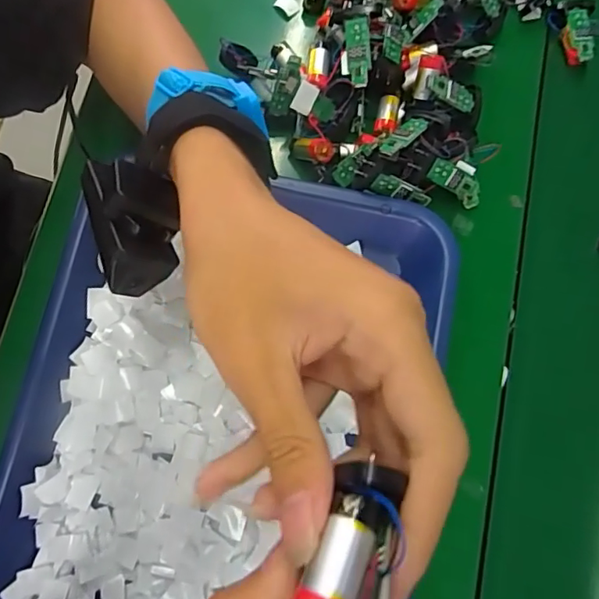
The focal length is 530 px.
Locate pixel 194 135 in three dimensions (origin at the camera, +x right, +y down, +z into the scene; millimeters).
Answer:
(-44, -68, 214)

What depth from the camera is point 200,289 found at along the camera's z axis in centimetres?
17.4

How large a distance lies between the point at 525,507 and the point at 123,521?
42.5cm

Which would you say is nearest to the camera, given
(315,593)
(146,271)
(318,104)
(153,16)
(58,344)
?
(315,593)

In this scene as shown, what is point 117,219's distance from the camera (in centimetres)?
22.9

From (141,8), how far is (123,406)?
9.56 inches

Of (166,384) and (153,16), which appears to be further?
(166,384)

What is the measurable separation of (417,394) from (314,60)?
0.971 ft

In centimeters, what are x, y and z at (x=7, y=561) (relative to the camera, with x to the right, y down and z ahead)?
(-17.7, 15.8, 30.9)

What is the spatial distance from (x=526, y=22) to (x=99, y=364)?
420 mm

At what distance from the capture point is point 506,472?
0.590m

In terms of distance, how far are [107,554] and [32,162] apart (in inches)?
14.04

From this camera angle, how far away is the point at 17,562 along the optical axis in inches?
12.33

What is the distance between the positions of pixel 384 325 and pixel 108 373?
0.240m

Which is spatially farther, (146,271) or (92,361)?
(92,361)

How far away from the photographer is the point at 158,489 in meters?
0.331

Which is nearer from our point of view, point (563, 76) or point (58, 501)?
point (58, 501)

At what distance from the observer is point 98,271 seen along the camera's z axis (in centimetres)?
34.1

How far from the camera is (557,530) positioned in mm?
549

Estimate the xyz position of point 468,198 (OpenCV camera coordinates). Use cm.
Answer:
(11.8, -7.2, 38.2)

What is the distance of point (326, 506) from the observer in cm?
14.9

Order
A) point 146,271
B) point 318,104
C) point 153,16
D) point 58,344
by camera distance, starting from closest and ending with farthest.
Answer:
point 146,271
point 153,16
point 58,344
point 318,104

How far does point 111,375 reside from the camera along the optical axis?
0.336 m
